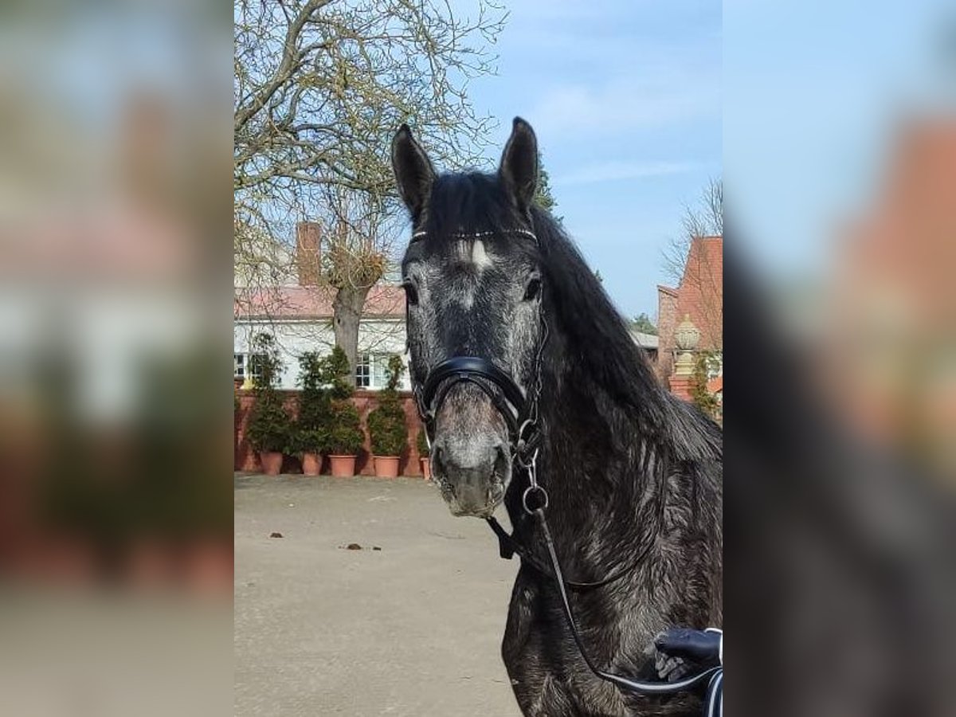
> What depth would a depth sensor at the camera report for the bridle at pixel x=527, y=463? A rough figure will do. Reply in plain English.
Looks like 213 cm.
